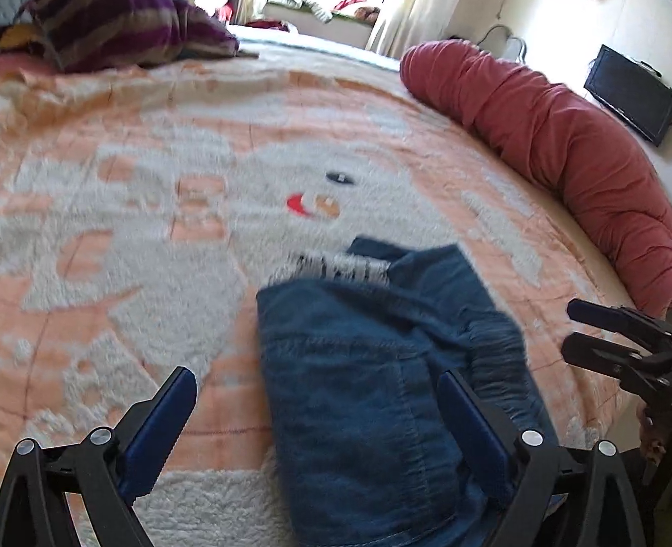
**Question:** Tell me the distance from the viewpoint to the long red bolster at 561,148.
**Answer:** 550 mm.

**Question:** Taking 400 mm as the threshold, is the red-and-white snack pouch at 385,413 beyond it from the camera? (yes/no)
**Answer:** Not found.

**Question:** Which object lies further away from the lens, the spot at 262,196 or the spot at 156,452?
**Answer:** The spot at 262,196.

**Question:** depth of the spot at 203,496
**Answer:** 107 mm.

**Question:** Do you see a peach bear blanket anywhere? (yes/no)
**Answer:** Yes.

